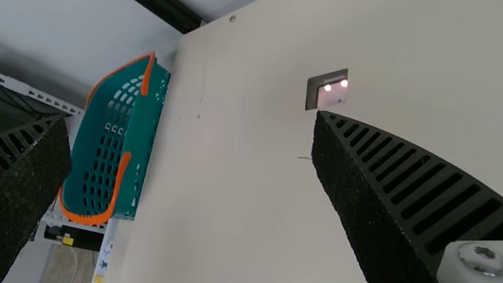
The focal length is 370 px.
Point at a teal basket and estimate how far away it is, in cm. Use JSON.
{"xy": [101, 187], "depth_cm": 92.7}
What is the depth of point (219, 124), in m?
0.64
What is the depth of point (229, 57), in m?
0.69
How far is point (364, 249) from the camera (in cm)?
8.8
